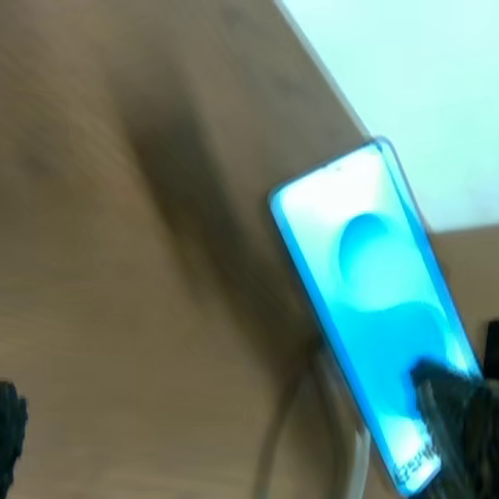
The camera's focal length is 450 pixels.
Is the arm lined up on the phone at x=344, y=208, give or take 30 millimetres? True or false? false
